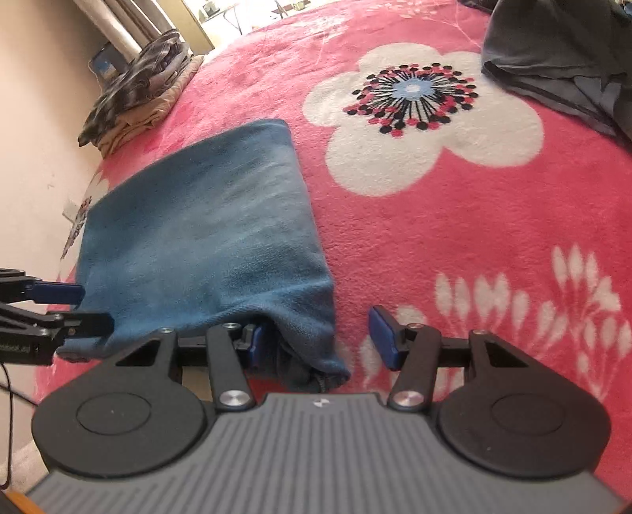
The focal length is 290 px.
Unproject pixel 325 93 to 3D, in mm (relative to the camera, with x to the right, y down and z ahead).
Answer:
(5, -170, 302)

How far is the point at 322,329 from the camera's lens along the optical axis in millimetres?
139

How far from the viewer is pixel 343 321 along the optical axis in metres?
0.17

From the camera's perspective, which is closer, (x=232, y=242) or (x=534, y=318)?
(x=534, y=318)

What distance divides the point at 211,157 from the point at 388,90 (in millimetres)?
185

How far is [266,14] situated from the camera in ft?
6.86

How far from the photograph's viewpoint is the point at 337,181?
224mm

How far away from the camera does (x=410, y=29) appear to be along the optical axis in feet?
1.10

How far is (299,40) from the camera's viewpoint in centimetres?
42.6

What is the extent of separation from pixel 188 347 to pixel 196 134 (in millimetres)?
370

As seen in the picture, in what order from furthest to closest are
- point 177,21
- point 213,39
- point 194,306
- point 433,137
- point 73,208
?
point 213,39 → point 177,21 → point 73,208 → point 433,137 → point 194,306

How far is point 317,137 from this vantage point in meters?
0.26

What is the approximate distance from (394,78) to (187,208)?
0.24 meters

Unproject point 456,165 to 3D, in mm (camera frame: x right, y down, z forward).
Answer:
(98, -58, 193)

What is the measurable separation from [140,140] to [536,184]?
0.59m

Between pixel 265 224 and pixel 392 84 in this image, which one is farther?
pixel 392 84

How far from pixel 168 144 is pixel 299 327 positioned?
1.296 feet

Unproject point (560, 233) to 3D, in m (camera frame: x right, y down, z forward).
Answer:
(0.150, -0.008, 0.141)

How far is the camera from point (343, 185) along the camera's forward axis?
220mm

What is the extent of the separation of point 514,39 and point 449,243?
308mm

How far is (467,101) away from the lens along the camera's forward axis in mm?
221

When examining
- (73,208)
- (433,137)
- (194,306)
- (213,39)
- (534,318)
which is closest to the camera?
(534,318)
